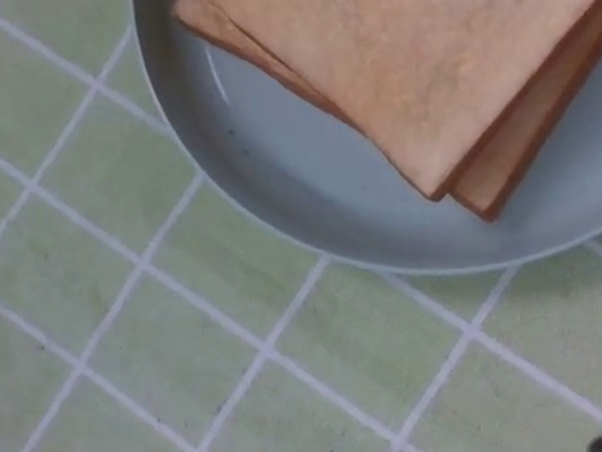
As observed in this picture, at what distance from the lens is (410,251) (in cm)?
35.3

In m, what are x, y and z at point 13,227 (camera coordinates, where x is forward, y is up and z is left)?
(0.396, 0.000, 0.096)

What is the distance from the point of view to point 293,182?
0.373m

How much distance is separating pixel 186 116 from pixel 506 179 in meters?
0.101

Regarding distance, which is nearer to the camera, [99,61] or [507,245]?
[507,245]

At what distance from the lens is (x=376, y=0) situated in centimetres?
33.1

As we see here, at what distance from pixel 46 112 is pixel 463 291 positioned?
0.151 m

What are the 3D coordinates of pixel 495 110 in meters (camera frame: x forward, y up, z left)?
(0.320, 0.031, -0.051)

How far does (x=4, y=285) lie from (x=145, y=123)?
2.84 inches

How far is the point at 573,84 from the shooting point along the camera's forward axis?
13.64 inches

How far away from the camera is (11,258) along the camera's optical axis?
0.394 metres

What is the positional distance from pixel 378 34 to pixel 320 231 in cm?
6.4

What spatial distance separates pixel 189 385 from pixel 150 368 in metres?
0.014

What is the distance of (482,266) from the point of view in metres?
0.338

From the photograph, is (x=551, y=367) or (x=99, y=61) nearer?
(x=551, y=367)

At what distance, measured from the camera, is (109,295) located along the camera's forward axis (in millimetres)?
384

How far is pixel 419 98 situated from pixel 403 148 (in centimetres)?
1.4

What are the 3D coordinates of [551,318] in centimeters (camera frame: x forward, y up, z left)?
(35.2, -2.7, -7.2)

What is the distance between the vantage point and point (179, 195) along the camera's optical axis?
38.3cm

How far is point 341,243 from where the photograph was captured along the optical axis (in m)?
0.356

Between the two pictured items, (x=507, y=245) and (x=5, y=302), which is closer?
(x=507, y=245)
